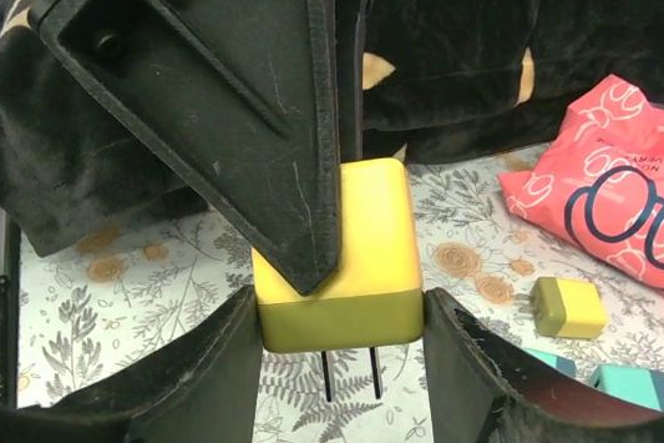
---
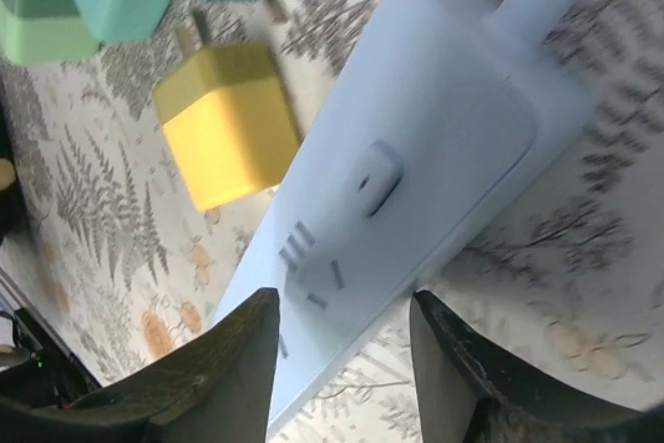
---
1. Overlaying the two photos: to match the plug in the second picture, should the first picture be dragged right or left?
left
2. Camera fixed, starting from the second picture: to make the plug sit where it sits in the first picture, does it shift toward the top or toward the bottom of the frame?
toward the bottom
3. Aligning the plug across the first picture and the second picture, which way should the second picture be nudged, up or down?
down
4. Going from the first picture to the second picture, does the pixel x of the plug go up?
no
